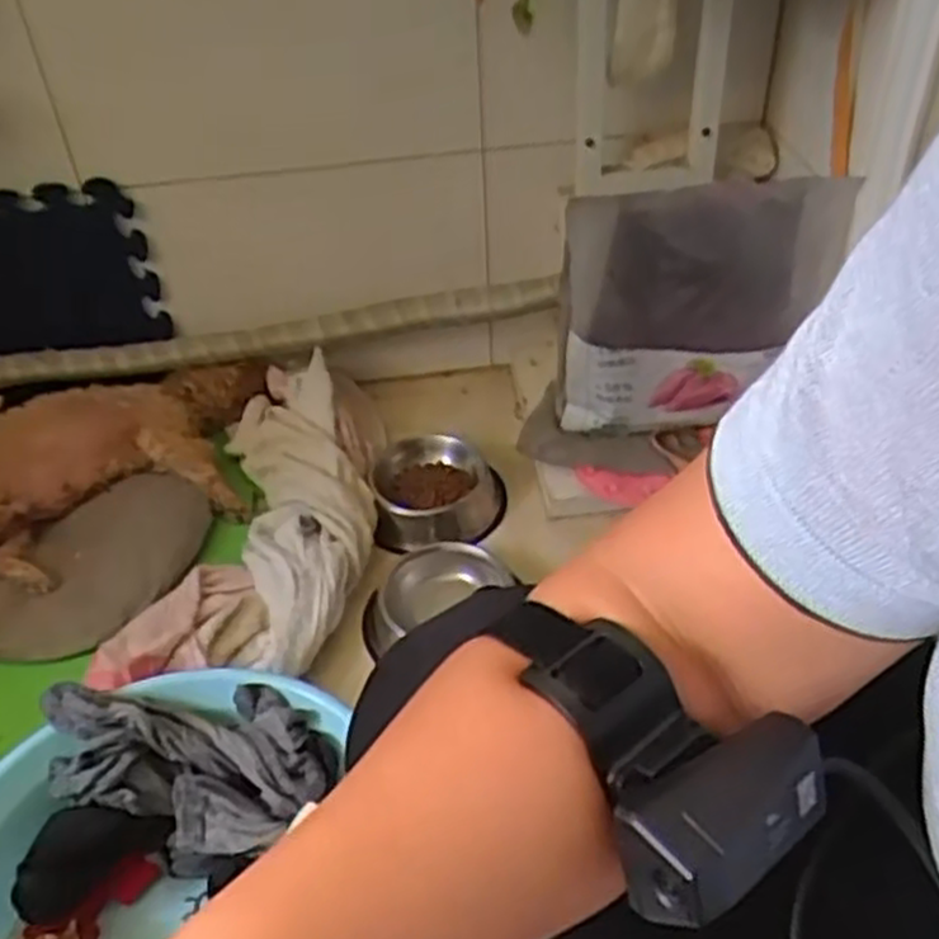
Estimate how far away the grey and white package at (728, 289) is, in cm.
98.9
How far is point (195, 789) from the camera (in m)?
0.69
